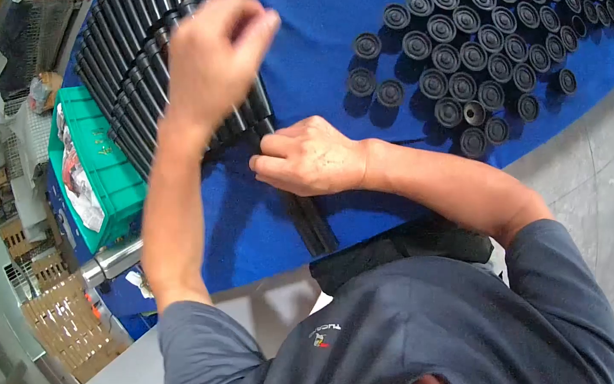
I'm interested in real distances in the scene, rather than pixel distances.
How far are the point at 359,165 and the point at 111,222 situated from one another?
53.5 cm

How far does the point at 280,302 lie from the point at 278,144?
31.97 inches

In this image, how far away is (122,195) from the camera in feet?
1.523

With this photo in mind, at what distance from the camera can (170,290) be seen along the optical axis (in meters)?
0.268

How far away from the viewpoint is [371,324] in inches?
9.21

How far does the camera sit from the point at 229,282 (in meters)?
0.542

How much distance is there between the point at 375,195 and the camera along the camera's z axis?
0.378 meters

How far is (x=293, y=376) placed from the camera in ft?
0.629

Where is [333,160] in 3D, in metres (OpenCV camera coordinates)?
(0.029, -0.034, 0.281)

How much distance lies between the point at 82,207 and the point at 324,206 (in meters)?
0.678

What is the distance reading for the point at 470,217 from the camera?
26.3 centimetres

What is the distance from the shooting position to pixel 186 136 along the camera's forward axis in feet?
0.674

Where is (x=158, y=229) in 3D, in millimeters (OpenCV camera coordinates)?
(-164, 43, 255)

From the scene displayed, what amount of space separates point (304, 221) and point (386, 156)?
0.553 feet

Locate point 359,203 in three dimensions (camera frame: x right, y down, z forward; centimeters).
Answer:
(7.8, 1.8, 38.0)

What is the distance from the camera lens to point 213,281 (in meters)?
0.565
